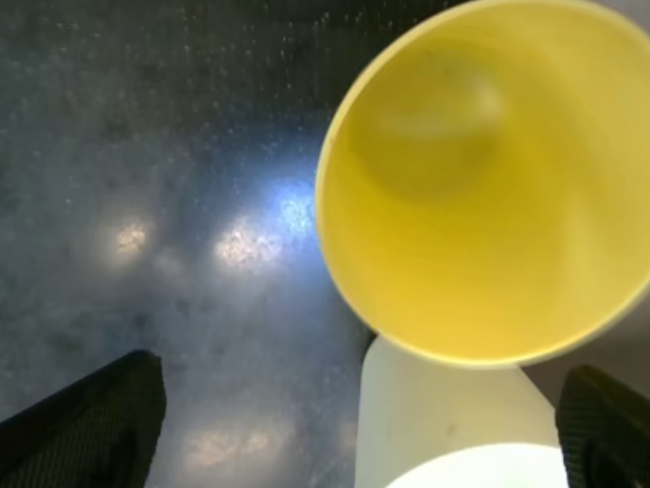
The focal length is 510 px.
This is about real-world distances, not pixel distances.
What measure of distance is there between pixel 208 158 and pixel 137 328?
7.2 cm

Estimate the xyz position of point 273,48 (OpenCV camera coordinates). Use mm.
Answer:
(-16, -62, 161)

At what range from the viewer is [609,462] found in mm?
77

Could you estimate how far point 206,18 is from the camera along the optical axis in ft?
0.51

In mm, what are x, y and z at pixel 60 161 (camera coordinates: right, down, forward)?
(-87, -27, 169)

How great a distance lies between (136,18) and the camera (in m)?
0.15

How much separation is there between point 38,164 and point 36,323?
6.1cm

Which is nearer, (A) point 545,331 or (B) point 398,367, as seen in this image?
(A) point 545,331

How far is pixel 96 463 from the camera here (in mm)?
75

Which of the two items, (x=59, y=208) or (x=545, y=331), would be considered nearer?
(x=545, y=331)

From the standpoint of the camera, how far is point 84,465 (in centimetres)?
7.1

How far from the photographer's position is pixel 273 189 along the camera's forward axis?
0.18 metres

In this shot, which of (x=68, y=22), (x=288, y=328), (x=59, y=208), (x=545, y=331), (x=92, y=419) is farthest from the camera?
(x=288, y=328)

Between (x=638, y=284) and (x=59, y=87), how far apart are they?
169mm

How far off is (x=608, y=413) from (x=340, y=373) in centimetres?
14.0

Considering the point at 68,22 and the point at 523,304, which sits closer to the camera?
the point at 523,304

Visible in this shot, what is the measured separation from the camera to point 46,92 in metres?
0.16

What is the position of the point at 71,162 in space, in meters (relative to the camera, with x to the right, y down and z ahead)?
(-0.084, -0.027, 0.170)

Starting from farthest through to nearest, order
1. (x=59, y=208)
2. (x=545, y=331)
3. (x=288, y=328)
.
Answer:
(x=288, y=328) → (x=59, y=208) → (x=545, y=331)

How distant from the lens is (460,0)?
0.525 ft

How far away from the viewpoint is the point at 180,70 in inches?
6.34

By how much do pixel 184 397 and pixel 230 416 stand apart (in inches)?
0.80

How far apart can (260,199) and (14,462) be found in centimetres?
12.7
